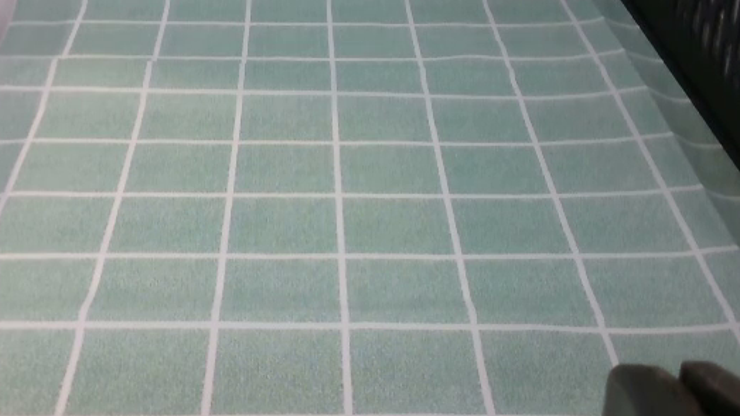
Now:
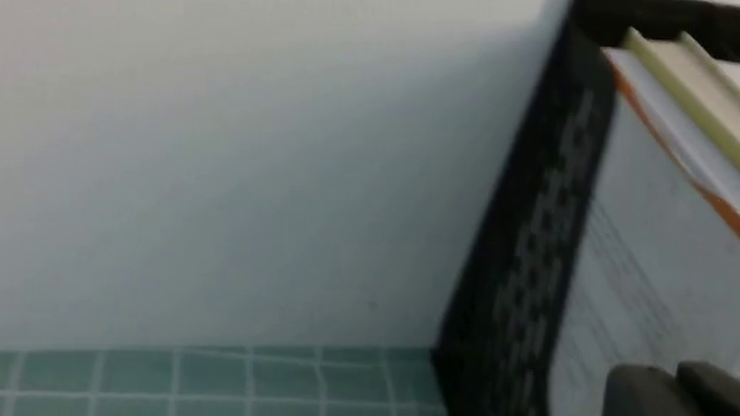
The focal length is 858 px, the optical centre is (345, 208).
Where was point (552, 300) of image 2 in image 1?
out of view
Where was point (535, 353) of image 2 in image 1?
out of view
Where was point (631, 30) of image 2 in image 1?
out of view
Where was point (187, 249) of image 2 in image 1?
out of view
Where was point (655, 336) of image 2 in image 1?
out of view
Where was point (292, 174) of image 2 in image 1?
out of view
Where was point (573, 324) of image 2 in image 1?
out of view
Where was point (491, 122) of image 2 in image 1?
out of view
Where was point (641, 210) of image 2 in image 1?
out of view
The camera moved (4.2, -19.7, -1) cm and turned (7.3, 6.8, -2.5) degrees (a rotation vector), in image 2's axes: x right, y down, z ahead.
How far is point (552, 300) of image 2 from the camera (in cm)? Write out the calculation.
In image 1: out of view, so can't triangulate
Depth by eye ~ 45.0 cm
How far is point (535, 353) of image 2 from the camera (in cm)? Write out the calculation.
In image 1: out of view, so can't triangulate
Depth by eye ~ 46.7 cm
